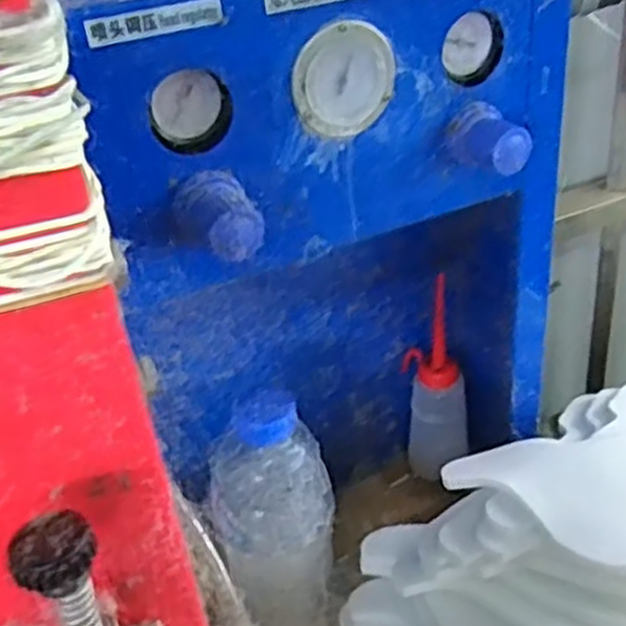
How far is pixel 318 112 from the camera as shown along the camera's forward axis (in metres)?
0.402

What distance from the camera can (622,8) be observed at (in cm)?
64.2

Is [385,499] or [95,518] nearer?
[95,518]

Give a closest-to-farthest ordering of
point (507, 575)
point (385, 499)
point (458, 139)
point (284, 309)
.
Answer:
1. point (458, 139)
2. point (507, 575)
3. point (284, 309)
4. point (385, 499)

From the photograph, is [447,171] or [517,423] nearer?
[447,171]

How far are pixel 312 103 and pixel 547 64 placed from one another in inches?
6.18

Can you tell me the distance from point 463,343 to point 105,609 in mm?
502

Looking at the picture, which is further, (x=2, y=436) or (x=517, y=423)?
(x=517, y=423)

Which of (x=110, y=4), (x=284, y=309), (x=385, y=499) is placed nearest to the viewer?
(x=110, y=4)

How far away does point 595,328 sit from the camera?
2.655ft

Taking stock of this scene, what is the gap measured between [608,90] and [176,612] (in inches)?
23.64

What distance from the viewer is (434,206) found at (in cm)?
46.7

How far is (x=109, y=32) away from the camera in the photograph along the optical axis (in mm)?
346

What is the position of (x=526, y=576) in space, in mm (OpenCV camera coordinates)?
(134, 164, 500)

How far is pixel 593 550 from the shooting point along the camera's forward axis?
0.458 m

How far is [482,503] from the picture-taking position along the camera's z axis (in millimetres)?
508

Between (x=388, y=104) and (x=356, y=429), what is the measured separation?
32.6 cm

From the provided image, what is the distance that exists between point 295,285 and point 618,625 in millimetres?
303

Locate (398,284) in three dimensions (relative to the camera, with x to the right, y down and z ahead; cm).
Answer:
(6.8, -2.3, 63.4)

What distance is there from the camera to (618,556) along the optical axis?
454 mm

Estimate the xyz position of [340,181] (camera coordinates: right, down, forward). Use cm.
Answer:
(1.5, -7.2, 43.2)

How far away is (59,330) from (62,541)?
48 mm

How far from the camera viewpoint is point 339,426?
66.1 centimetres
